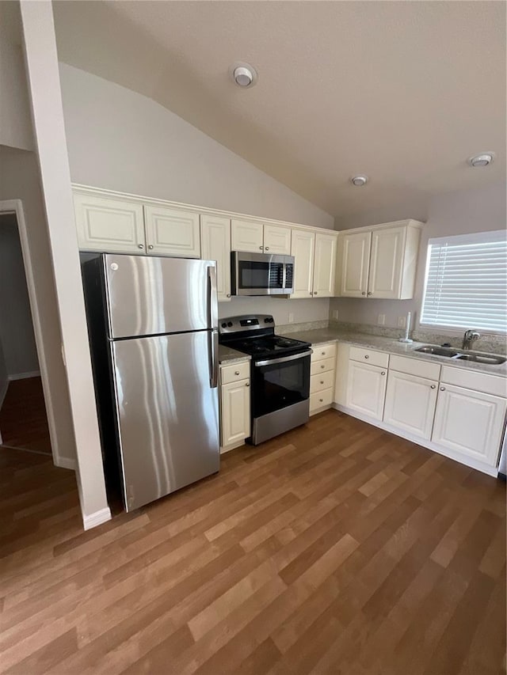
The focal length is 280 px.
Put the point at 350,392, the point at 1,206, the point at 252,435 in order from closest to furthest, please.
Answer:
the point at 1,206, the point at 252,435, the point at 350,392

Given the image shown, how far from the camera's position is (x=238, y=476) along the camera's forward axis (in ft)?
7.66

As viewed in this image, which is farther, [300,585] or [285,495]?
[285,495]

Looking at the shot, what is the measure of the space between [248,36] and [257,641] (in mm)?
3170

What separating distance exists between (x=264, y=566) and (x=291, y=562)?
0.15 m

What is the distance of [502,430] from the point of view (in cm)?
225

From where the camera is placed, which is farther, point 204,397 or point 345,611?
point 204,397

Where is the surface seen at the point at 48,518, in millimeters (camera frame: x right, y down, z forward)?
(-1391, 1232, 1931)

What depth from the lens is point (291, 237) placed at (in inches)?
121

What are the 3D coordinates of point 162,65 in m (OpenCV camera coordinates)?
(-0.64, -1.92, 2.00)

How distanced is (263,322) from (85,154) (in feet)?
7.13

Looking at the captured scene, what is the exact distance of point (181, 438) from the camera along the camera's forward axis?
2.09 m

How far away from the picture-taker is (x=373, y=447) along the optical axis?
2725 mm

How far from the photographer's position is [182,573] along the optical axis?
61.9 inches

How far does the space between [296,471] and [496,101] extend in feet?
9.61

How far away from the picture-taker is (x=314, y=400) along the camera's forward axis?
322 centimetres

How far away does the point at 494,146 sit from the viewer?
216 centimetres

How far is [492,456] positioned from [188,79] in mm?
3738

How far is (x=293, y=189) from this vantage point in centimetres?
340

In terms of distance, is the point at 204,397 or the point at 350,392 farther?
the point at 350,392

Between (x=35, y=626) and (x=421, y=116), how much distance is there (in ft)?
12.2

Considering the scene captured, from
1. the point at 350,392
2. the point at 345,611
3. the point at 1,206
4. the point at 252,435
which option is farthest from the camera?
the point at 350,392

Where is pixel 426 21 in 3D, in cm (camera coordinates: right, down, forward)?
(89, -162, 146)
